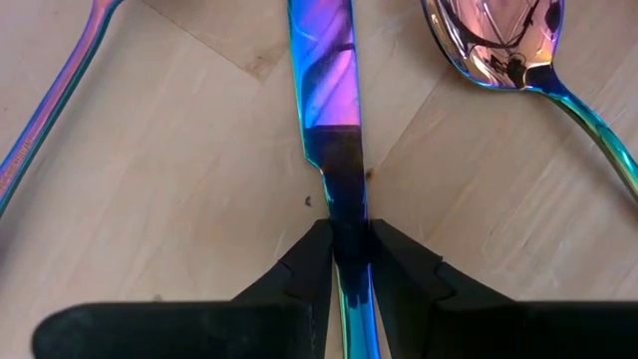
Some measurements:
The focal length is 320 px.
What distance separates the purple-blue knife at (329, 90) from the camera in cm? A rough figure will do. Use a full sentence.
The purple-blue knife at (329, 90) lies at roughly 10 centimeters from the camera.
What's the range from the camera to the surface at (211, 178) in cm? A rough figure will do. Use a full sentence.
The distance from the camera to the surface at (211, 178) is 11 centimeters.
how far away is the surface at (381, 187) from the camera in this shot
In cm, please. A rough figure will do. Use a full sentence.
In camera coordinates, the surface at (381, 187) has a depth of 11 centimeters.
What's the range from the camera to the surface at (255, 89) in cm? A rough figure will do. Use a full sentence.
Seen from the camera, the surface at (255, 89) lies at a depth of 11 centimeters.
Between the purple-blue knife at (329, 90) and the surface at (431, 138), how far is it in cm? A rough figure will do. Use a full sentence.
The direct distance between the surface at (431, 138) and the purple-blue knife at (329, 90) works out to 4 centimeters.
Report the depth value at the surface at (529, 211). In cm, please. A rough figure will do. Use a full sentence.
Relative to the camera, the surface at (529, 211) sits at a depth of 11 centimeters.
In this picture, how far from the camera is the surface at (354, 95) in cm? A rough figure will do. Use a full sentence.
The photo places the surface at (354, 95) at a depth of 10 centimeters.
